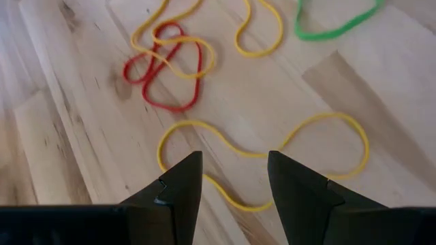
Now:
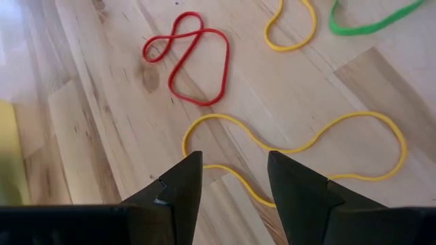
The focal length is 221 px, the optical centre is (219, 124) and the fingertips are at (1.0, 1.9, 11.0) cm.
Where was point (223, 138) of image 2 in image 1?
[198, 145]
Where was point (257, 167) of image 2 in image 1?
[231, 172]
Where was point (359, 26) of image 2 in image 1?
[323, 31]
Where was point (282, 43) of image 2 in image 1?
[252, 49]
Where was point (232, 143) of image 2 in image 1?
[207, 149]
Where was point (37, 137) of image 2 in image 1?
[4, 154]
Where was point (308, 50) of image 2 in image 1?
[276, 55]
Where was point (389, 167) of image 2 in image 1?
[354, 165]
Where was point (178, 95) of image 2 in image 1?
[152, 103]
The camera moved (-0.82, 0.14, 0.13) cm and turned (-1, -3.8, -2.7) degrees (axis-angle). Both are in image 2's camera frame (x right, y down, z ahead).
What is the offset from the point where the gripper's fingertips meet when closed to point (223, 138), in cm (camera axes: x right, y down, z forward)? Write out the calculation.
In image 1: (198, 145)
Lens distortion: small
Corrected for the turn = (198, 145) rotated by (1, 3.8, 2.7) degrees = (212, 140)
Disparity in x = 212 - 223 = -11 px
Pixels from centre = 212 - 219 = -7 px
Depth = (focal length * move right - pixels from centre * move ahead) / disparity = (221 * (-0.82) - (-7) * 0.13) / (-11) = (-181.22 - (-0.91)) / (-11) = -180.31 / (-11) = 16.4 cm
Right of the camera = (x - centre x) * depth / focal length = (223 - 219) * 16.4 / 221 = 0.3 cm
Down from the camera = (y - centre y) * depth / focal length = (138 - 124) * 16.4 / 221 = 1.0 cm
Offset = (right, down, depth) - fingertips = (0.3, 1.0, 16.4) - (1.0, 1.9, 11.0) = (-0.7, -0.9, 5.4) cm
If I closed now, would that point be between the fingertips? no
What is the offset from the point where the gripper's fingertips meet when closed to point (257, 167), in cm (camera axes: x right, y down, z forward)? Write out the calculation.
In image 1: (231, 172)
Lens distortion: small
Corrected for the turn = (231, 172) rotated by (1, 3.8, 2.7) degrees = (244, 169)
Disparity in x = 244 - 257 = -13 px
Pixels from centre = 244 - 219 = 25 px
Depth = (focal length * move right - pixels from centre * move ahead) / disparity = (221 * (-0.82) - 25 * 0.13) / (-13) = (-181.22 - 3.25) / (-13) = -184.47 / (-13) = 14.2 cm
Right of the camera = (x - centre x) * depth / focal length = (257 - 219) * 14.2 / 221 = 2.4 cm
Down from the camera = (y - centre y) * depth / focal length = (167 - 124) * 14.2 / 221 = 2.8 cm
Offset = (right, down, depth) - fingertips = (2.4, 2.8, 14.2) - (1.0, 1.9, 11.0) = (1.4, 0.9, 3.2) cm
If I closed now, would that point be between the fingertips? no
